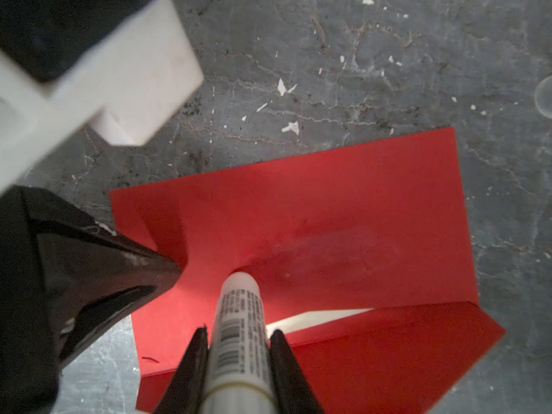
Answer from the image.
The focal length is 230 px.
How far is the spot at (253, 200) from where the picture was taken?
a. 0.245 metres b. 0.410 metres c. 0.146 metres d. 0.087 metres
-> c
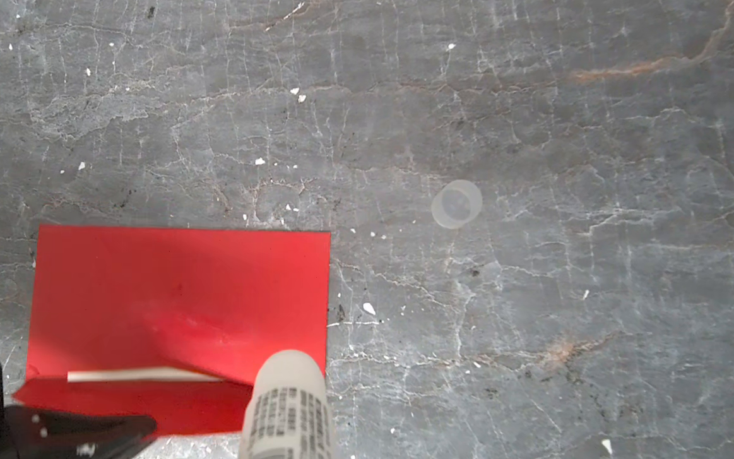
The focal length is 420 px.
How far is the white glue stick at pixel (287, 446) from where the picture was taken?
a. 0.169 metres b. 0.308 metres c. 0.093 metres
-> c
